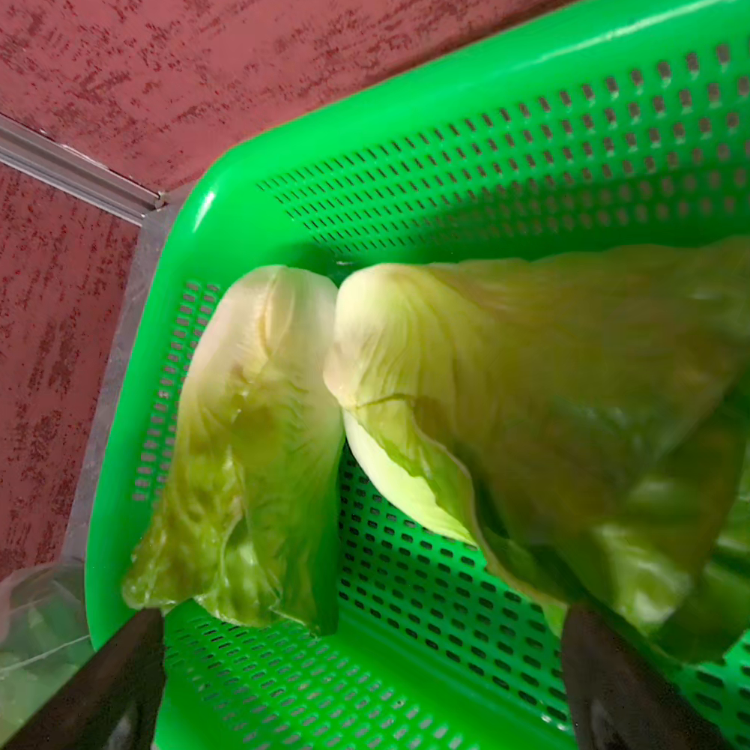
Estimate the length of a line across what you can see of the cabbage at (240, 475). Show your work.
Real size: about 16.6 cm
Edges: (228, 621), (259, 268)
Apparent size = sqrt((259 - 228)^2 + (621 - 268)^2) = 354 px
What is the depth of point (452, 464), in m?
0.135
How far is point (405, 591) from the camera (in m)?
0.252
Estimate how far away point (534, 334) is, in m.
0.142
